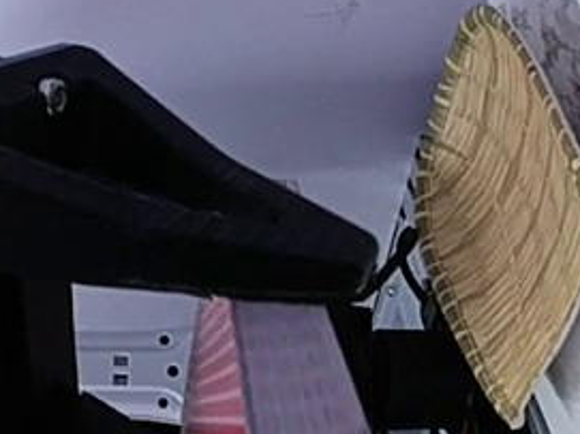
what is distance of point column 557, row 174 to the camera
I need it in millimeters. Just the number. 325
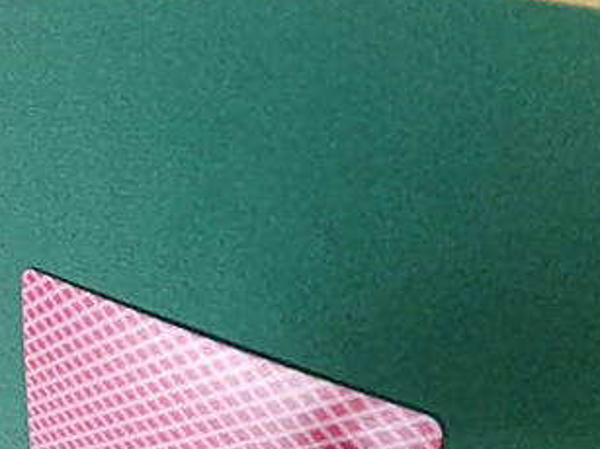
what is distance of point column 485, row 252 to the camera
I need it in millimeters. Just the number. 87
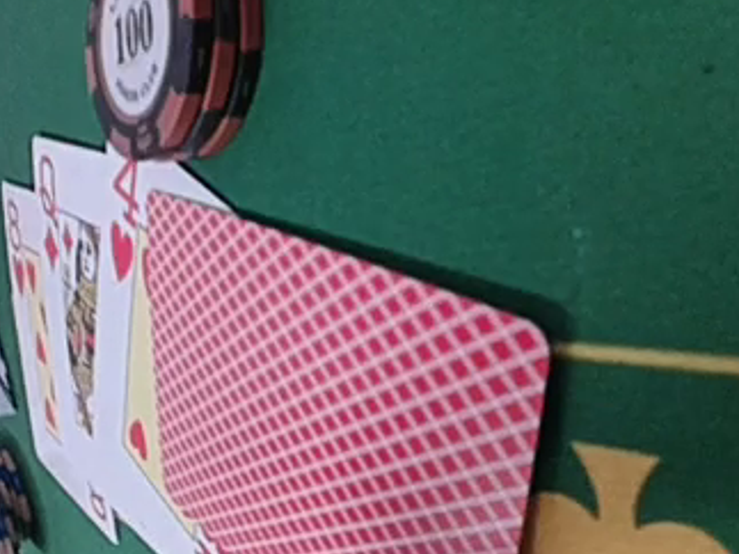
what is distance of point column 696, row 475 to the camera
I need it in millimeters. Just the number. 66
